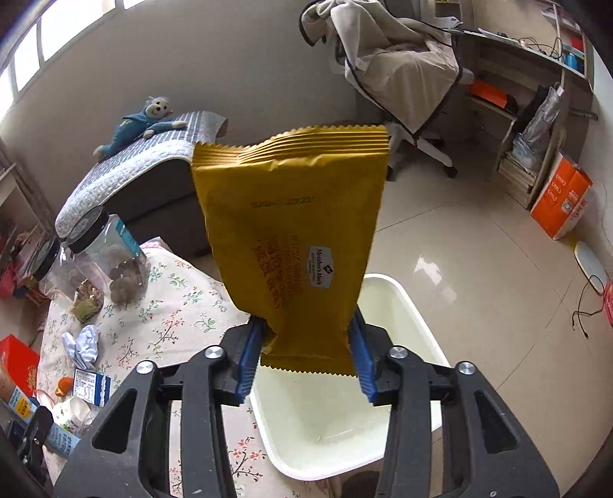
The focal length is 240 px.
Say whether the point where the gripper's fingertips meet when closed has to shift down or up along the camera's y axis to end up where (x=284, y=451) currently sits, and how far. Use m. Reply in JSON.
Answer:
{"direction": "down", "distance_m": 0.202}

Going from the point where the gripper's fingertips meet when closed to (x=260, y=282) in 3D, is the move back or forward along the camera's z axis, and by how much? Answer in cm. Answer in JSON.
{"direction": "back", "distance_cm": 3.7}

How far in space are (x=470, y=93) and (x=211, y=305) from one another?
149.6cm

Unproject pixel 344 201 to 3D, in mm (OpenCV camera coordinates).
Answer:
(11, -15, 71)

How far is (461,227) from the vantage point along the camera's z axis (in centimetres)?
68.8

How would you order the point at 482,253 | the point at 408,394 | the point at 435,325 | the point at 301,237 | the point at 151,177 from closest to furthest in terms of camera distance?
the point at 408,394 < the point at 301,237 < the point at 151,177 < the point at 435,325 < the point at 482,253

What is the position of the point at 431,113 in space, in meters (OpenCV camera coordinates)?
(0.394, -0.432, 0.579)

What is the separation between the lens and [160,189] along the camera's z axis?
0.50 m

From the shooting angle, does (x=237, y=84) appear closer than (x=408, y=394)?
No

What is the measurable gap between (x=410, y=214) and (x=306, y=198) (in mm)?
777

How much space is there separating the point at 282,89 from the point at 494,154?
4.176 ft

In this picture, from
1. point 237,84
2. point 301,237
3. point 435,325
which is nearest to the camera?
point 301,237

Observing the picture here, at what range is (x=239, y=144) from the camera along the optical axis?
1072 millimetres

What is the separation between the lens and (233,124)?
0.99 meters

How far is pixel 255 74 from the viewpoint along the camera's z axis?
848 millimetres

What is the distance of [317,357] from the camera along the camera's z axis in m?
0.11

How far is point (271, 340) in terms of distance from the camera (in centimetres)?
10.9

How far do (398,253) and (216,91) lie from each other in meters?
1.01

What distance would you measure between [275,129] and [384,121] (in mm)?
590

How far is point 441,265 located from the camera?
60.9 centimetres

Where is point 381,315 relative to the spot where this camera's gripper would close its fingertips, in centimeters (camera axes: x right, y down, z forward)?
(11.4, 6.3, 21.3)

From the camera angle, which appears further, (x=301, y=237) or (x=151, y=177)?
(x=151, y=177)

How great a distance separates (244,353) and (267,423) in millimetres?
215

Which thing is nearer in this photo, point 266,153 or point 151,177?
point 266,153

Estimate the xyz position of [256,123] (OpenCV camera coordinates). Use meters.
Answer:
(-0.246, -0.627, 1.030)

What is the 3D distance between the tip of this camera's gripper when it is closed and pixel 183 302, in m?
0.28

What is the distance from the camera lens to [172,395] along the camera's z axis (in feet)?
0.20
